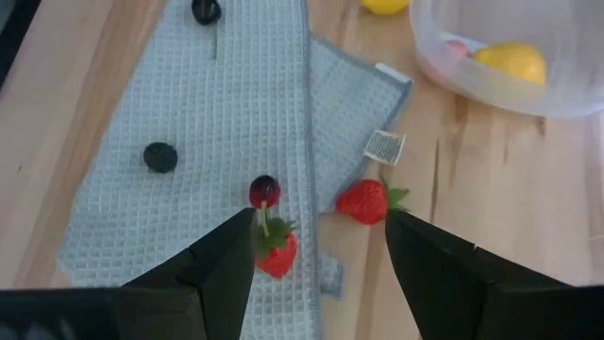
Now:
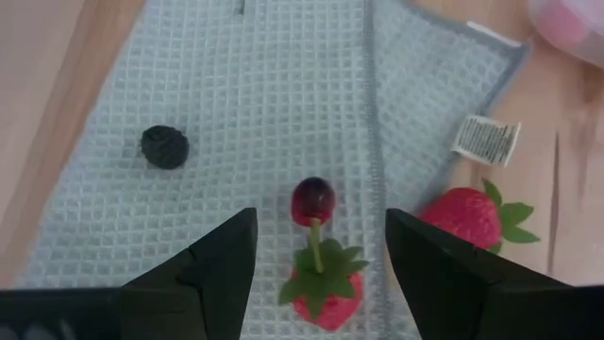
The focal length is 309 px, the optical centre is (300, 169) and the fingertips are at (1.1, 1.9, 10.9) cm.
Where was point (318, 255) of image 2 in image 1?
[266, 226]
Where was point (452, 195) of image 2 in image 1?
[358, 185]
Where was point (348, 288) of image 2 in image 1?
[286, 245]
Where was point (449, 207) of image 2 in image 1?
[355, 192]
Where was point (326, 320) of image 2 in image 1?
[272, 269]
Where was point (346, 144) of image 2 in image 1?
[289, 153]
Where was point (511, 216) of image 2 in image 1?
[394, 196]
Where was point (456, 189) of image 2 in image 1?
[361, 181]
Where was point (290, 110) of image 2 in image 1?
[250, 130]
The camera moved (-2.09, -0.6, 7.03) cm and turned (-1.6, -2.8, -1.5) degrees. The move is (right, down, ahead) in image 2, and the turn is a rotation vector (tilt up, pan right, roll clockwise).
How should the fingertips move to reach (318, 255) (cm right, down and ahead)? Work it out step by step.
Match in image 1: (266, 226)
Lens distortion: small
Without the rotation = (266, 226) rotated by (1.6, 2.8, 1.5) degrees = (280, 216)
Parallax in y = 216 - 255 = -39 px
Pixels from centre = 216 - 169 = 47 px
Depth = (focal length * move down - pixels from centre * move ahead) / parallax = (309 * (-0.6) - 47 * 7.03) / (-39) = (-185.4 - 330.41) / (-39) = -515.81 / (-39) = 13.2 cm
Right of the camera = (x - centre x) * depth / focal length = (318 - 300) * 13.2 / 309 = 0.8 cm
Down from the camera = (y - centre y) * depth / focal length = (255 - 169) * 13.2 / 309 = 3.7 cm
Offset = (right, down, depth) - fingertips = (0.8, 3.7, 13.2) - (1.1, 1.9, 10.9) = (-0.3, 1.8, 2.3) cm
Between the fingers? no
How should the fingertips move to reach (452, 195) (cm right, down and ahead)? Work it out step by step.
Match in image 1: (358, 185)
Lens distortion: small
Without the rotation = (358, 185) rotated by (1.6, 2.8, 1.5) degrees = (373, 178)
Parallax in x = 373 - 452 = -79 px
Pixels from centre = 373 - 300 = 73 px
Depth = (focal length * move right - pixels from centre * move ahead) / parallax = (309 * (-2.09) - 73 * 7.03) / (-79) = (-645.81 - 513.19) / (-79) = -1159 / (-79) = 14.7 cm
Right of the camera = (x - centre x) * depth / focal length = (452 - 300) * 14.7 / 309 = 7.2 cm
Down from the camera = (y - centre y) * depth / focal length = (195 - 169) * 14.7 / 309 = 1.2 cm
Offset = (right, down, depth) - fingertips = (7.2, 1.2, 14.7) - (1.1, 1.9, 10.9) = (6.1, -0.7, 3.8) cm
Between the fingers? no
